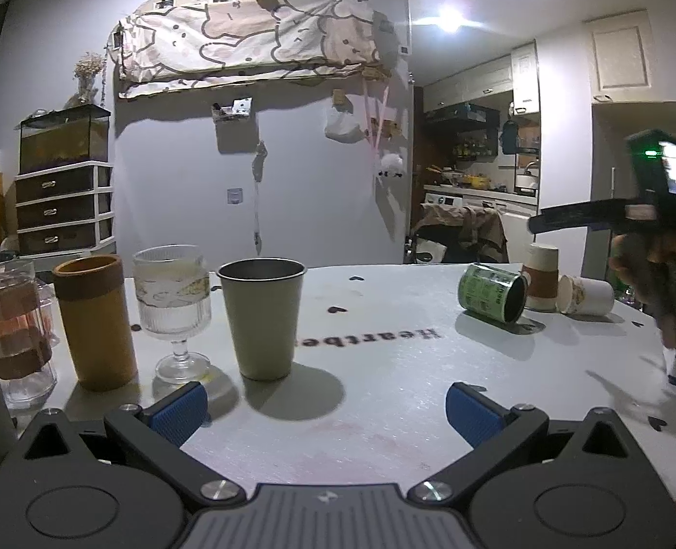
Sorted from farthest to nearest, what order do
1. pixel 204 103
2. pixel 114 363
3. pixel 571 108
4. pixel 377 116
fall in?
pixel 571 108
pixel 377 116
pixel 204 103
pixel 114 363

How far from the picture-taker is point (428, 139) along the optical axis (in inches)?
137.99

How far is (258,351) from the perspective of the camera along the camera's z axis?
32.1cm

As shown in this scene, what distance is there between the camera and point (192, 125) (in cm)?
114.6

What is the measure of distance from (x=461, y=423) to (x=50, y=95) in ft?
5.34

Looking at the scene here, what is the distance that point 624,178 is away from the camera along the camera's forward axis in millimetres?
1565

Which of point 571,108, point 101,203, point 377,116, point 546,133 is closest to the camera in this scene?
point 101,203

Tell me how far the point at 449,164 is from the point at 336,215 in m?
2.71

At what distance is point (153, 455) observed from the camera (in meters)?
0.07

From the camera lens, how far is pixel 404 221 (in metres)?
1.42

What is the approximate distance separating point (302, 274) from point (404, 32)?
137.0 centimetres

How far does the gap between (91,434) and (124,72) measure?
135.1cm

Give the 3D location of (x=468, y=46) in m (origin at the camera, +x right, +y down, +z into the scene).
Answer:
(0.931, -1.638, 2.091)

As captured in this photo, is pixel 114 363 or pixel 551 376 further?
pixel 551 376

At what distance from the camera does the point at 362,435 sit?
0.26m

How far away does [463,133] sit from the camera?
3384mm

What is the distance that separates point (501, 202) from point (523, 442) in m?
2.60

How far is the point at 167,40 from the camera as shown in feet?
3.30

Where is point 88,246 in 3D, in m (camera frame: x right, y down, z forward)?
(-0.790, -0.105, 0.957)

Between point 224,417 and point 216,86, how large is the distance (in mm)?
1186

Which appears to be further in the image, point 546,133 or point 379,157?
point 546,133

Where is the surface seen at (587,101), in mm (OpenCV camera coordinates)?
(1326, -949, 1420)

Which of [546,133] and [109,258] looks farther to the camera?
[546,133]
